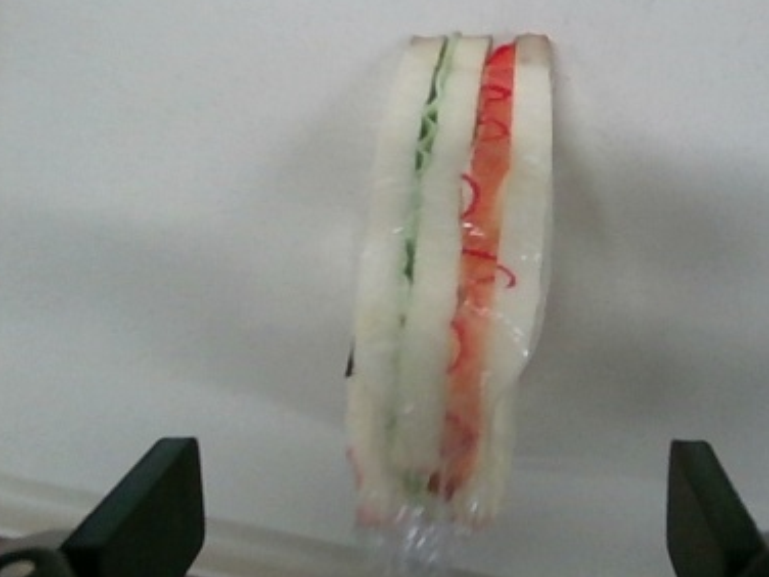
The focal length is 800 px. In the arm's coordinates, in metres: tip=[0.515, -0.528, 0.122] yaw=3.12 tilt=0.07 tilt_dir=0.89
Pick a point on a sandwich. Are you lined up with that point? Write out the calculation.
Sandwich: at (450, 320)
Spot straight below the gripper: (454, 388)
Offset right in the picture ~ -0.002 m
Offset up in the picture ~ 0.013 m
Picture right, in the arm's axes = (cos(yaw), sin(yaw)) = (cos(3.12), sin(3.12)) = (-1.000, 0.022)
Picture up, in the arm's axes = (-sin(yaw), cos(yaw)) = (-0.022, -1.000)
Move = offset right * picture right + offset up * picture up = -0.002 * (-1.000, 0.022) + 0.013 * (-0.022, -1.000) = (0.002, -0.013) m
New position = tip + move = (0.515, -0.528) + (0.002, -0.013) = (0.517, -0.541) m
Length of the move = sqrt(0.002**2 + (-0.013)**2) = 0.013 m
Lined up (within 0.02 m)? 0.013 < 0.02, so yes
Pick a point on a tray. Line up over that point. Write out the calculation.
Tray: at (107, 64)
Spot straight below the gripper: (454, 388)
Offset right in the picture ~ -0.126 m
Offset up in the picture ~ 0.073 m
Picture right, in the arm's axes = (cos(yaw), sin(yaw)) = (cos(3.12), sin(3.12)) = (-1.000, 0.022)
Picture up, in the arm's axes = (-sin(yaw), cos(yaw)) = (-0.022, -1.000)
Move = offset right * picture right + offset up * picture up = -0.126 * (-1.000, 0.022) + 0.073 * (-0.022, -1.000) = (0.124, -0.076) m
New position = tip + move = (0.515, -0.528) + (0.124, -0.076) = (0.639, -0.604) m
Length of the move = sqrt(0.124**2 + (-0.076)**2) = 0.145 m
Lined up already (within 0.02 m)? 0.145 >= 0.02, so no
